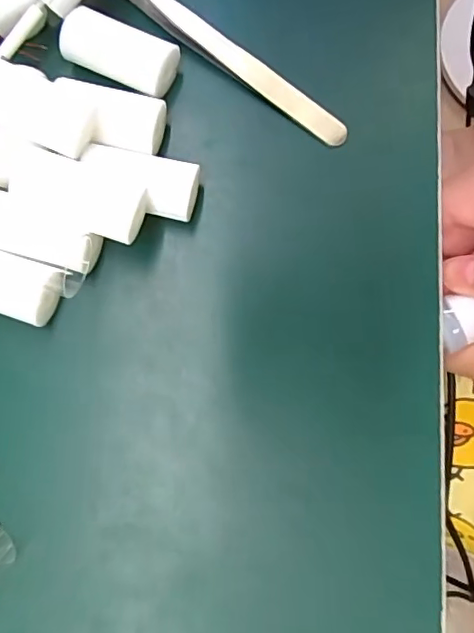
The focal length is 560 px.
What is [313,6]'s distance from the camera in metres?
0.258

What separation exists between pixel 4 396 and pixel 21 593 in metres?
0.063

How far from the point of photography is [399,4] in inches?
10.27

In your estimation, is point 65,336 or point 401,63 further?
point 401,63

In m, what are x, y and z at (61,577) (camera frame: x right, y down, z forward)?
(-0.058, 0.084, 0.190)

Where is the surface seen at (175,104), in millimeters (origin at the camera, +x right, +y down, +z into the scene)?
(-24, -84, 213)

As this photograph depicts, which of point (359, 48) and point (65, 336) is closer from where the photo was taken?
point (65, 336)

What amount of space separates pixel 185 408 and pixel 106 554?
0.177 ft

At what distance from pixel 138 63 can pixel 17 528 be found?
168mm

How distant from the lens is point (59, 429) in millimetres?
195

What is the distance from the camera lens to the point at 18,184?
0.637ft

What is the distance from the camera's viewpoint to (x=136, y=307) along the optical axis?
0.200 metres

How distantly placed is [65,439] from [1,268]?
6.2 cm

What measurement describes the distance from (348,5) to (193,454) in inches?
8.57

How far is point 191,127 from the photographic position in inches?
8.24

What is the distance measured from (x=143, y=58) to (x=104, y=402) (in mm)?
125

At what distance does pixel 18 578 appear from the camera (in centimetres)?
18.8

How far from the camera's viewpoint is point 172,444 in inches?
7.59

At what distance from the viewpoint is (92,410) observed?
19.5 cm

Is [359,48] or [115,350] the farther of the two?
[359,48]

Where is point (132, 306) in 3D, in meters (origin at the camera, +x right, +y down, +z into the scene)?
(-0.038, -0.004, 0.200)
